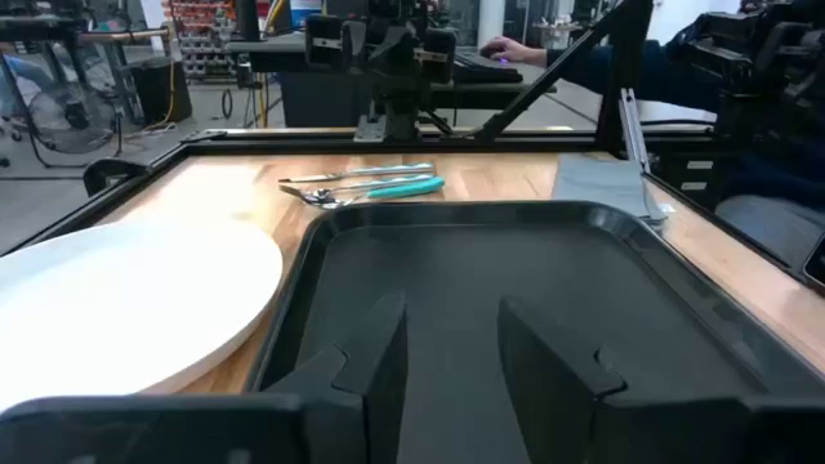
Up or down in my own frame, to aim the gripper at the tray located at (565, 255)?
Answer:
down
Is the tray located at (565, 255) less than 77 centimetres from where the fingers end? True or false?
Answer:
true
